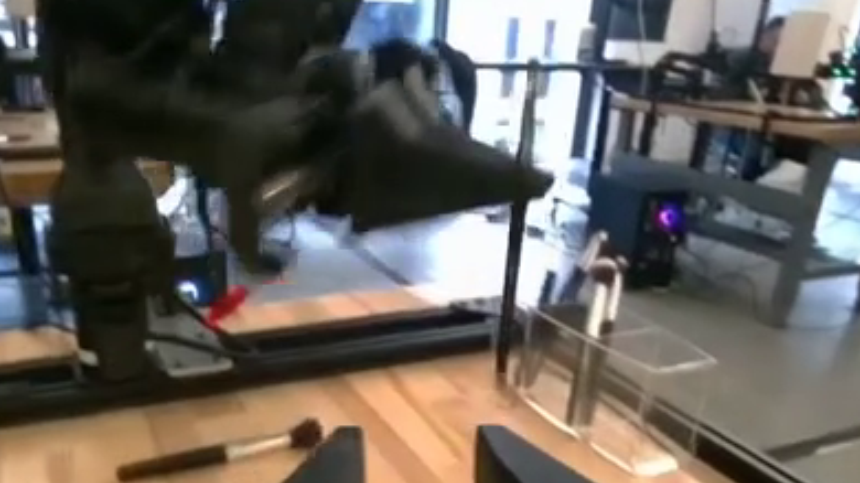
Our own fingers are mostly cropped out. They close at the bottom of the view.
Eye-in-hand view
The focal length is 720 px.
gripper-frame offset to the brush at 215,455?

4.3 inches left, 7.2 inches down, 12.6 inches forward

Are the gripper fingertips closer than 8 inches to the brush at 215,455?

no

